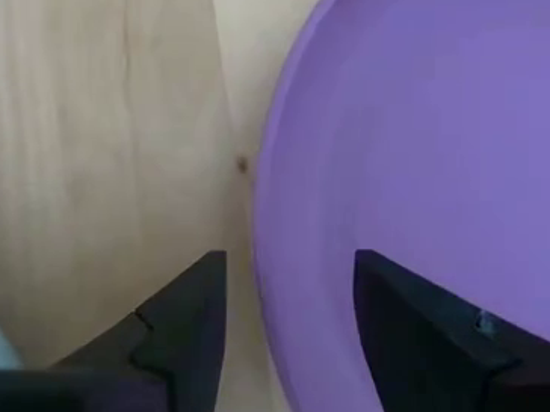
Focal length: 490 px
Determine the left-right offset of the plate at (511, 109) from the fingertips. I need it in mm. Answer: Right: 67 millimetres
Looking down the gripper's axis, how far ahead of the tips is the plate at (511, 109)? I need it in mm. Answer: Approximately 43 millimetres
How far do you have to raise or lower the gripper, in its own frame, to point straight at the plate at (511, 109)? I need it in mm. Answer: Up: 27 millimetres
